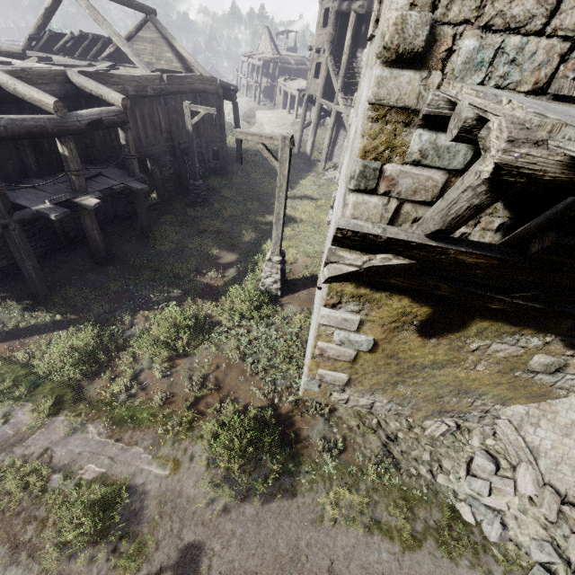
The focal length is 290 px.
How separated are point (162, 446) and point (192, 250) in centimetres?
834

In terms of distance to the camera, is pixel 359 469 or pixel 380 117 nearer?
pixel 380 117

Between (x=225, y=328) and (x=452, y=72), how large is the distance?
764 cm

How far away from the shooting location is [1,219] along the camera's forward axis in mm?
7777

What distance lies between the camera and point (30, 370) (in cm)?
745

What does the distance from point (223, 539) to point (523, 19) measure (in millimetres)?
7658

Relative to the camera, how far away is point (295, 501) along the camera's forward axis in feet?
17.4

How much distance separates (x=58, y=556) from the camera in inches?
178

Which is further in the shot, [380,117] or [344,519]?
[344,519]

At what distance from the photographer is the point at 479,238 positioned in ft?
12.5

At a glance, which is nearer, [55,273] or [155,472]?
[155,472]

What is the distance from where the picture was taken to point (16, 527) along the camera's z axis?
15.9ft

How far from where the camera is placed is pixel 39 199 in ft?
28.8

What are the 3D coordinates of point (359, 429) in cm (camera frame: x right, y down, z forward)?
(163, 319, 649)

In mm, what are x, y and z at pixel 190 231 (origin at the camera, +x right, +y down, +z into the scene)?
(-4641, -2673, 13688)

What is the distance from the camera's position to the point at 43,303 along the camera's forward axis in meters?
9.17

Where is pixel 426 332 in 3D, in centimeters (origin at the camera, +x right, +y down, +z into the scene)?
(240, 78, 497)

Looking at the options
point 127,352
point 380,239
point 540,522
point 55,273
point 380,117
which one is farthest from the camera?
point 55,273

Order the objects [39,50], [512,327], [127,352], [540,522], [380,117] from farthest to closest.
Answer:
[39,50]
[127,352]
[540,522]
[512,327]
[380,117]

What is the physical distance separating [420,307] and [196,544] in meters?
5.37

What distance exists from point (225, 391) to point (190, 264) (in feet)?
20.5

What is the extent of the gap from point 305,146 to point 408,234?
28.3 meters

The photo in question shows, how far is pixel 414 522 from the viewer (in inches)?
200
